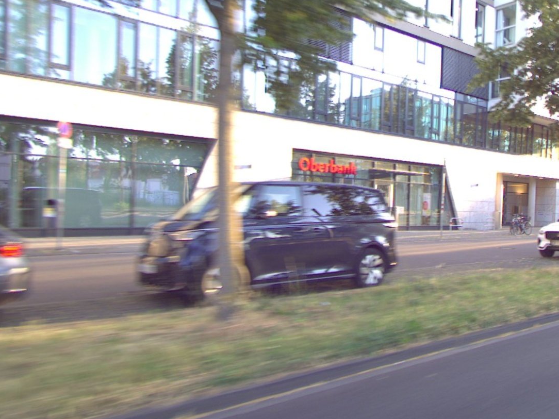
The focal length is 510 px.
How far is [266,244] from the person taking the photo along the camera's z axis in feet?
26.2

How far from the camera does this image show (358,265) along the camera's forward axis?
9.09 meters

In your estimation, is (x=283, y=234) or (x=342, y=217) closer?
(x=283, y=234)

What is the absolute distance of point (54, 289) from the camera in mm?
9040

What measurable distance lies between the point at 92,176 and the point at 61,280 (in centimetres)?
891

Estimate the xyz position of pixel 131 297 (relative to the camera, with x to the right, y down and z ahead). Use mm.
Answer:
(-2237, 1293, 8196)

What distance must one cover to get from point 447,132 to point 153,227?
892 inches

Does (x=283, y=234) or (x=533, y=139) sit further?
(x=533, y=139)

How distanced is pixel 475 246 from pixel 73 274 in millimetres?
13168

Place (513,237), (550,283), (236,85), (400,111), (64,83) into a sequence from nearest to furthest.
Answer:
(236,85) → (550,283) → (64,83) → (513,237) → (400,111)

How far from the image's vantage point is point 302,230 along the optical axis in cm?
832

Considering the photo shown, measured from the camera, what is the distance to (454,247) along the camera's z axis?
17.2m

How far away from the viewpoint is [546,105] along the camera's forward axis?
12.6 meters

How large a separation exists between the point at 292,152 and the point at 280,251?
13.9 meters

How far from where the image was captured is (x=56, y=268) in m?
11.1

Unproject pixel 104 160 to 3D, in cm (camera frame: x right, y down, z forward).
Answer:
(-586, -161, 1829)

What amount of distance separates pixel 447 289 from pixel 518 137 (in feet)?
111

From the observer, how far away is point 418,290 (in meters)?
7.68

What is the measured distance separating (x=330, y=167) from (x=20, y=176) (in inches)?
477

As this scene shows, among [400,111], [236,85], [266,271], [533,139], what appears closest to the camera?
[236,85]

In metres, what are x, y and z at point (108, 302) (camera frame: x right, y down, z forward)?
(-2.48, 1.31, 7.91)

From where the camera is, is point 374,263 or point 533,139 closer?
point 374,263

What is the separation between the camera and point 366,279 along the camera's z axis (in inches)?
359
